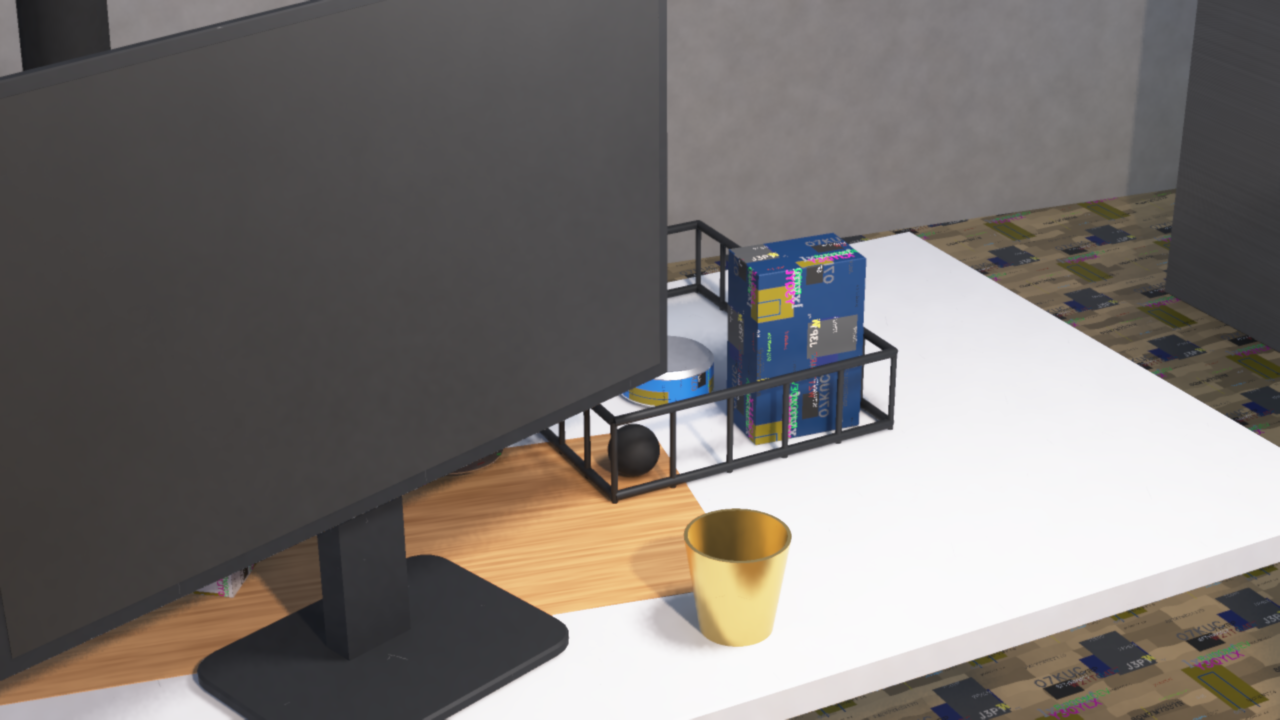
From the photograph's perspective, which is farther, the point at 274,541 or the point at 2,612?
the point at 274,541

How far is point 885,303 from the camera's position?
6.418 feet

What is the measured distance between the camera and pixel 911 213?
4425 millimetres

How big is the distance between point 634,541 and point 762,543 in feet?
0.464

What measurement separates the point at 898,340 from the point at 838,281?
0.242 m

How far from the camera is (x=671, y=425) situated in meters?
1.602

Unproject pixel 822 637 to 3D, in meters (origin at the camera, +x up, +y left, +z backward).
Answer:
(-0.196, -0.129, -1.430)

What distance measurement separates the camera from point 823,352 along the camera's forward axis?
1678 mm

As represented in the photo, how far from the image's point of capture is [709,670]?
1394mm

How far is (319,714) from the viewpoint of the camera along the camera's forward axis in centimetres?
133.2

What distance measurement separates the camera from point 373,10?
4.007ft

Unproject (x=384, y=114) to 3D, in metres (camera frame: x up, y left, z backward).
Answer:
(0.152, 0.158, -1.252)

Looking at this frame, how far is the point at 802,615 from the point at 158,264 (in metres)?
0.547

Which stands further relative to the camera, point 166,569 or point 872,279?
point 872,279

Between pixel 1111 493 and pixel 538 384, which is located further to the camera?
pixel 1111 493

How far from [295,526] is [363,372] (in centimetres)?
10.8

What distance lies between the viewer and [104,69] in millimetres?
1099
